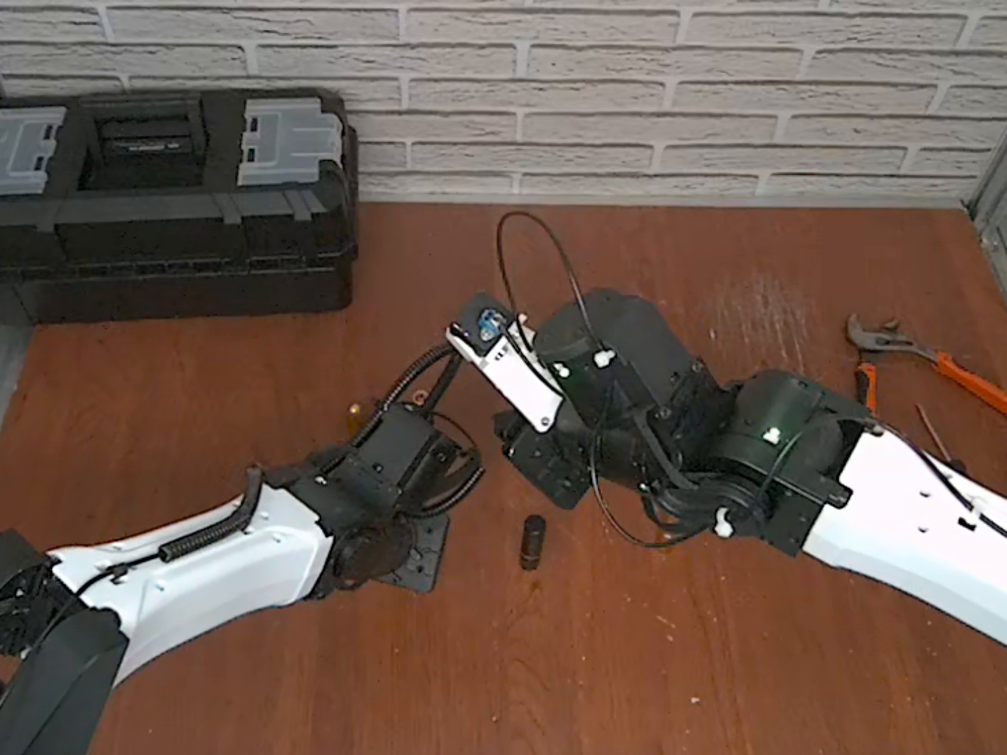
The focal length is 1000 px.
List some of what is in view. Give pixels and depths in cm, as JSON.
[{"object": "orange handled pliers", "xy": [865, 343], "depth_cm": 108.9}, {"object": "black plastic toolbox", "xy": [42, 205], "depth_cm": 97.9}]
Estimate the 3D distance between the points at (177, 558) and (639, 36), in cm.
78.9
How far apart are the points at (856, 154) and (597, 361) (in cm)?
83.6
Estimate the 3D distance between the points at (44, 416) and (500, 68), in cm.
61.9
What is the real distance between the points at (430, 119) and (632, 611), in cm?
59.0
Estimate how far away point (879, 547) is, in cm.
46.8
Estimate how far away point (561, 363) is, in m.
0.531
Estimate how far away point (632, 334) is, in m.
0.516
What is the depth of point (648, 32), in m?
1.093
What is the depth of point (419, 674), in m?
0.870
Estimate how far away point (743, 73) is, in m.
1.137
